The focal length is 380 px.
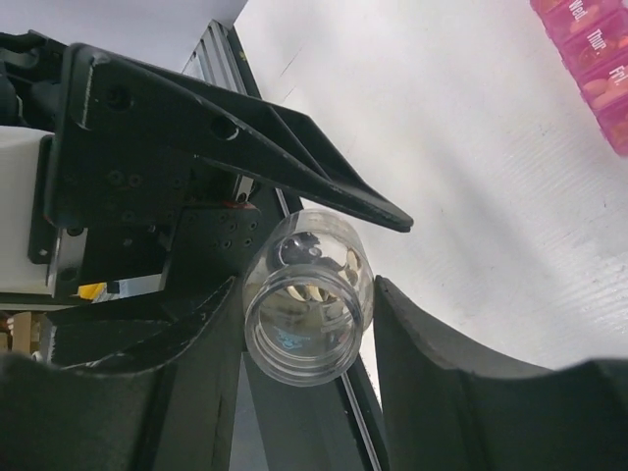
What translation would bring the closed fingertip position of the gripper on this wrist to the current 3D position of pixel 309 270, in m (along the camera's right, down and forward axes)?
(0.000, -0.008, -0.020)

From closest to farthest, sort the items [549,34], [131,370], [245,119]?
[131,370], [245,119], [549,34]

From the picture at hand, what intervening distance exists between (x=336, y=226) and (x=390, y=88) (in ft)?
0.898

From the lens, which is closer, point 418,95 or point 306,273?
point 306,273

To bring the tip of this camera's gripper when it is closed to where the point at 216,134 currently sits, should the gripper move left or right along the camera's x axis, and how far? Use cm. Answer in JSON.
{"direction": "left", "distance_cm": 3.2}

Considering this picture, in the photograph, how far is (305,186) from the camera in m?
0.140

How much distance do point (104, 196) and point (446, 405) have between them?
0.130 metres

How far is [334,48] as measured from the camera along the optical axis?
45.1 cm

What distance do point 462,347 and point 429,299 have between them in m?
0.245

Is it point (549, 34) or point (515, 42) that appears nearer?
point (549, 34)

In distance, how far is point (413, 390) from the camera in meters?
0.081

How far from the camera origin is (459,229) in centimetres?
30.6

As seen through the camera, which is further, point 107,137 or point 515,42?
point 515,42

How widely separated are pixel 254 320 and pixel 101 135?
0.262ft

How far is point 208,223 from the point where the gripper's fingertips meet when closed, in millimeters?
63

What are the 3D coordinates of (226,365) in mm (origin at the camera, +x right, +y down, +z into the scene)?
(-23, 32, 98)

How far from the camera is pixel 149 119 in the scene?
0.120 m

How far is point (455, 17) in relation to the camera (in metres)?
0.339

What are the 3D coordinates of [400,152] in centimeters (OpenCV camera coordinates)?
(8.1, -8.3, 35.9)

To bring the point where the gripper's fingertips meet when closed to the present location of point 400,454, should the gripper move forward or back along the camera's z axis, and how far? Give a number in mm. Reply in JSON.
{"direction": "back", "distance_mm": 56}

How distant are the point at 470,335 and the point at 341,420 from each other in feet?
0.491

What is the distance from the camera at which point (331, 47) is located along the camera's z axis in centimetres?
45.4

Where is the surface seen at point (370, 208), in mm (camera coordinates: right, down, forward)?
(21, -12, 144)

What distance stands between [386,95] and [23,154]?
1.076ft

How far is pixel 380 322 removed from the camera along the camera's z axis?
120mm

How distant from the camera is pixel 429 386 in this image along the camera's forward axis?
0.070 m

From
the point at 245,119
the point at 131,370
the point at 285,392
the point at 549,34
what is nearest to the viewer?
the point at 131,370
